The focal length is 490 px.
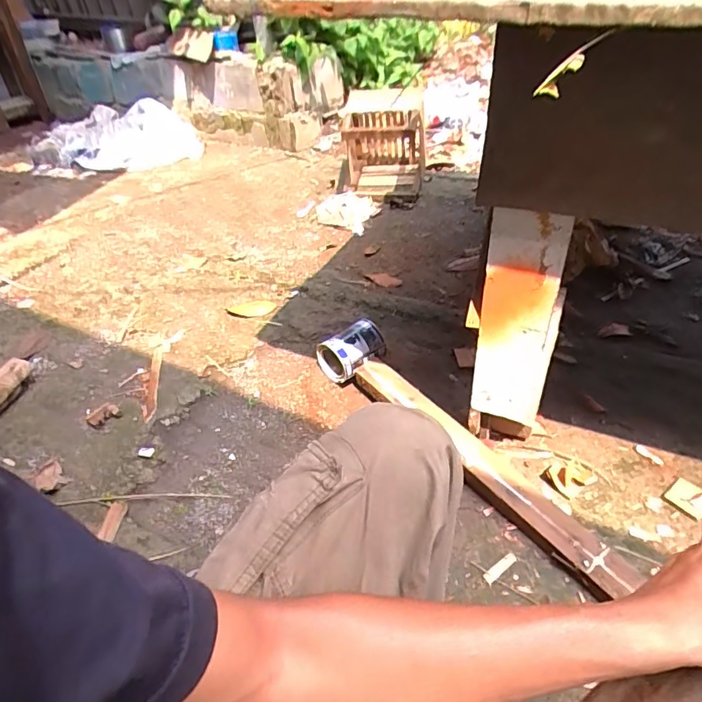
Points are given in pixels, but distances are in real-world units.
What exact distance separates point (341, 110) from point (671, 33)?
234.5cm

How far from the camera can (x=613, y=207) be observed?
585 mm

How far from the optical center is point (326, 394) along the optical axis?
3.661 ft

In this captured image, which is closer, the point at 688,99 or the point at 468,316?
the point at 688,99

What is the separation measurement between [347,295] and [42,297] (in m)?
0.933

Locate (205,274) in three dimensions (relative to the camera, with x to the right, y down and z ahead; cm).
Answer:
(-44.8, -23.5, 149.8)

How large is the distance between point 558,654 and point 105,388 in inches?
43.69

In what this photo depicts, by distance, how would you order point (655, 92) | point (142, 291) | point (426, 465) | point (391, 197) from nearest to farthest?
1. point (426, 465)
2. point (655, 92)
3. point (142, 291)
4. point (391, 197)

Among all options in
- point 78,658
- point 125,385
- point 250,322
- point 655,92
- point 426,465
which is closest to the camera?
point 78,658

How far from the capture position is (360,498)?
1.174 feet

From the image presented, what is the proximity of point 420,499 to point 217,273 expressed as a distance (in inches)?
50.12

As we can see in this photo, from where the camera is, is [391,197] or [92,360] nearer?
[92,360]

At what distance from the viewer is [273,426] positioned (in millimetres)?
1061

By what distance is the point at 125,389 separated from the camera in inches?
44.89

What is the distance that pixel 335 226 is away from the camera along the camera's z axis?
1.719m

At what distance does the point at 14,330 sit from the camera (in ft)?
4.491

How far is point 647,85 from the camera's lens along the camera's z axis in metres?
0.472

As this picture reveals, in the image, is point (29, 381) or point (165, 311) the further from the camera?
point (165, 311)

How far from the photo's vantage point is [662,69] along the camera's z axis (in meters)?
0.460

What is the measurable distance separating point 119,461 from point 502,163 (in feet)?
2.901

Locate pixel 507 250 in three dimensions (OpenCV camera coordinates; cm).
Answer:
(22.2, -14.3, 69.3)

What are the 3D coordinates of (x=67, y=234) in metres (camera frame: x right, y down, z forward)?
(-1.048, -0.428, 1.801)

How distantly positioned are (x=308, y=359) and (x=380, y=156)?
133.2cm
